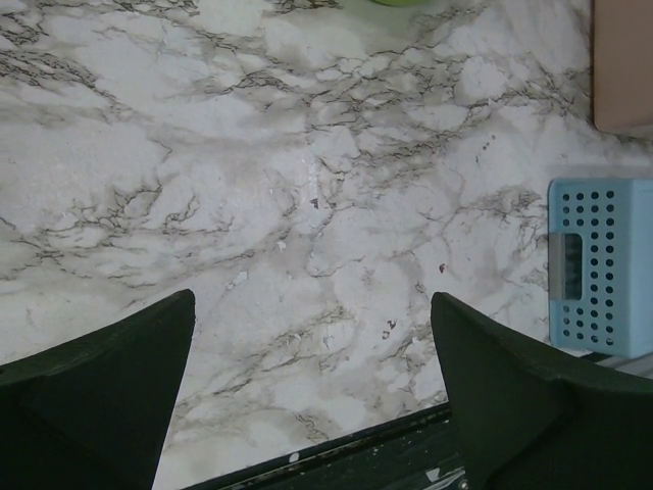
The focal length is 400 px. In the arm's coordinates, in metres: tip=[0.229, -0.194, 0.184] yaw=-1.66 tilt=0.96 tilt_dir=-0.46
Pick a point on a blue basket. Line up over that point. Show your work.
Blue basket: at (599, 216)
Where the gripper would land: (215, 274)
Offset right in the picture ≈ 0.400 m
Offset up in the picture ≈ 0.052 m
Picture right, in the arm's axes = (cos(yaw), sin(yaw)) = (cos(-1.66), sin(-1.66)) = (-0.089, -0.996)
Picture up, in the arm's axes = (-sin(yaw), cos(yaw)) = (0.996, -0.089)
Move = offset right * picture right + offset up * picture up = 0.400 * (-0.089, -0.996) + 0.052 * (0.996, -0.089) = (0.016, -0.403) m
New position = tip + move = (0.229, -0.194) + (0.016, -0.403) = (0.245, -0.597) m
Length of the move = sqrt(0.016^2 + (-0.403)^2) = 0.403 m
Lined up before moving (within 0.02 m)? 0.403 >= 0.02, so no
